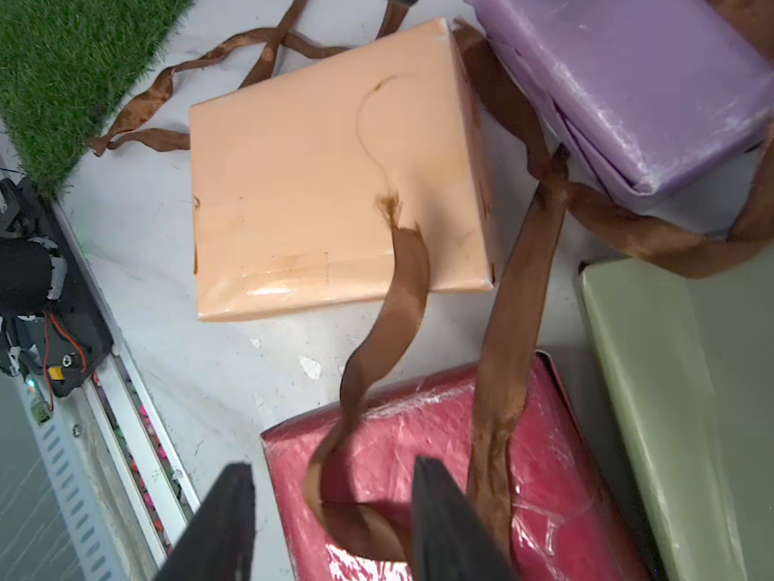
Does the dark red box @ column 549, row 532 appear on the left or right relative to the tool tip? Right.
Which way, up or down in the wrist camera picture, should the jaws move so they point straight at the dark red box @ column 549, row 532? Down.
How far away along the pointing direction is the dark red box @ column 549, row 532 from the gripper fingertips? About 1.6 in.
